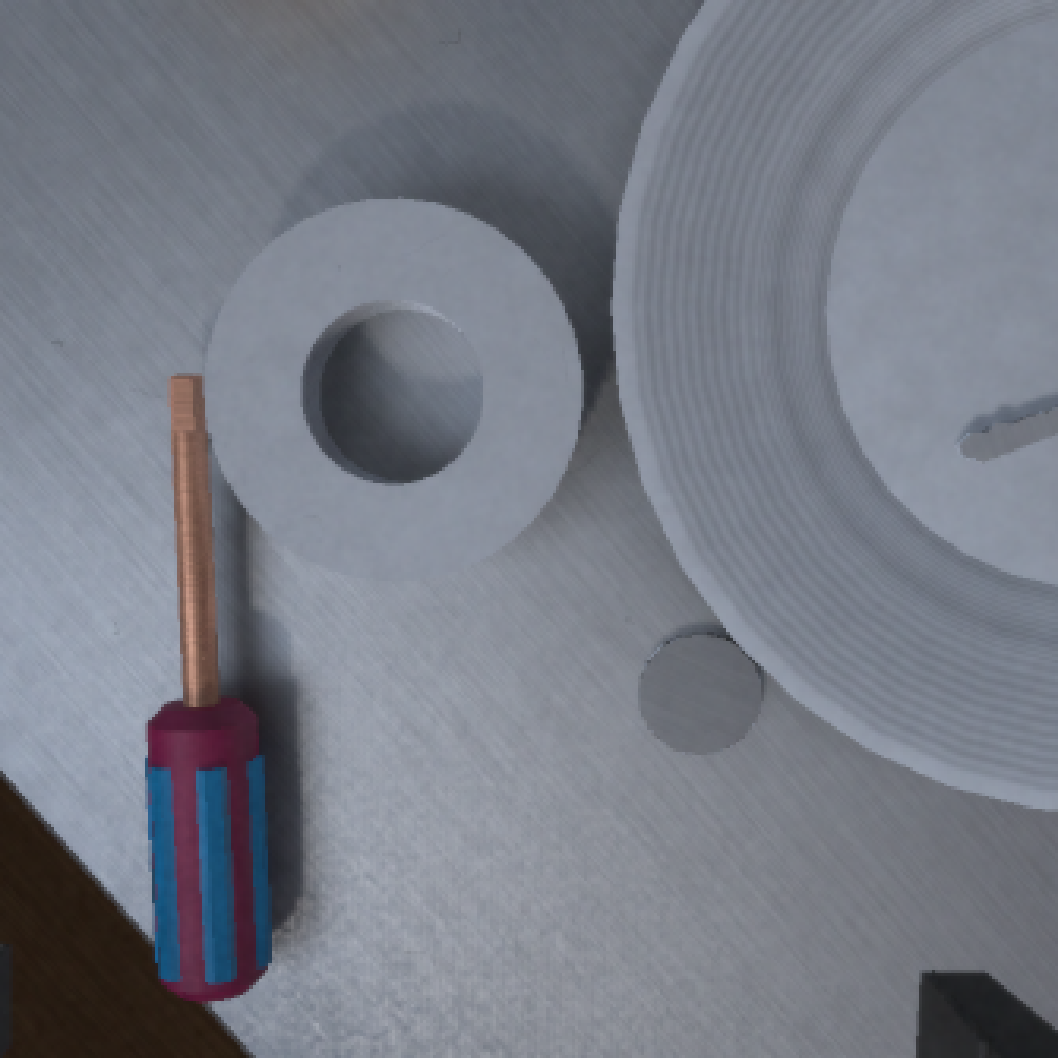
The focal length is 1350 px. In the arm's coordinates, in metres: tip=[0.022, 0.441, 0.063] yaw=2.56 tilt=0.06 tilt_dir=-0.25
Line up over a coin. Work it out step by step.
Coin: pixel (699, 693)
Where the gripper would land: (508, 741)
Gap right in the image: about 0.036 m
Gap up in the image: about 0.011 m
Image right, in the arm's axes = (cos(yaw), sin(yaw)) = (cos(2.56), sin(2.56)) = (-0.836, 0.549)
Image up, in the arm's axes = (-sin(yaw), cos(yaw)) = (-0.549, -0.836)
Move = gap right * image right + gap up * image up = 0.036 * (-0.836, 0.549) + 0.011 * (-0.549, -0.836) = (-0.036, 0.011) m
Target = tip + move = (0.022, 0.441) + (-0.036, 0.011) = (-0.014, 0.452) m
Length of the move = sqrt((-0.036)^2 + 0.011^2) = 0.038 m
Lined up to begin with (within 0.02 m)? 0.038 >= 0.02, so no
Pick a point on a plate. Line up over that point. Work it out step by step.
Plate: pixel (974, 285)
Where the gripper would land: (508, 741)
Gap right in the image: about 0.081 m
Gap up in the image: about 0.088 m
Image right, in the arm's axes = (cos(yaw), sin(yaw)) = (cos(2.56), sin(2.56)) = (-0.836, 0.549)
Image up, in the arm's axes = (-sin(yaw), cos(yaw)) = (-0.549, -0.836)
Move = gap right * image right + gap up * image up = 0.081 * (-0.836, 0.549) + 0.088 * (-0.549, -0.836) = (-0.116, -0.029) m
Target = tip + move = (0.022, 0.441) + (-0.116, -0.029) = (-0.094, 0.412) m
Length of the move = sqrt((-0.116)^2 + (-0.029)^2) = 0.120 m
Lined up to begin with (within 0.02 m)? 0.120 >= 0.02, so no
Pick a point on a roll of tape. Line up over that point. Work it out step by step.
Roll of tape: pixel (295, 348)
Where the gripper would land: (508, 741)
Gap right in the image: about -0.039 m
Gap up in the image: about 0.072 m
Image right, in the arm's axes = (cos(yaw), sin(yaw)) = (cos(2.56), sin(2.56)) = (-0.836, 0.549)
Image up, in the arm's axes = (-sin(yaw), cos(yaw)) = (-0.549, -0.836)
Move = gap right * image right + gap up * image up = -0.039 * (-0.836, 0.549) + 0.072 * (-0.549, -0.836) = (-0.007, -0.082) m
Target = tip + move = (0.022, 0.441) + (-0.007, -0.082) = (0.015, 0.359) m
Length of the move = sqrt((-0.007)^2 + (-0.082)^2) = 0.082 m
Lined up to begin with (within 0.02 m)? 0.082 >= 0.02, so no
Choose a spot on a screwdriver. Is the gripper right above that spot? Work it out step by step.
Screwdriver: pixel (203, 765)
Where the gripper would land: (508, 741)
Gap right in the image: about -0.054 m
Gap up in the image: about -0.002 m
Image right, in the arm's axes = (cos(yaw), sin(yaw)) = (cos(2.56), sin(2.56)) = (-0.836, 0.549)
Image up, in the arm's axes = (-sin(yaw), cos(yaw)) = (-0.549, -0.836)
Move = gap right * image right + gap up * image up = -0.054 * (-0.836, 0.549) + (-0.002) * (-0.549, -0.836) = (0.046, -0.028) m
Target = tip + move = (0.022, 0.441) + (0.046, -0.028) = (0.068, 0.413) m
Length of the move = sqrt(0.046^2 + (-0.028)^2) = 0.054 m
Lined up (within 0.02 m)? 0.054 >= 0.02, so no
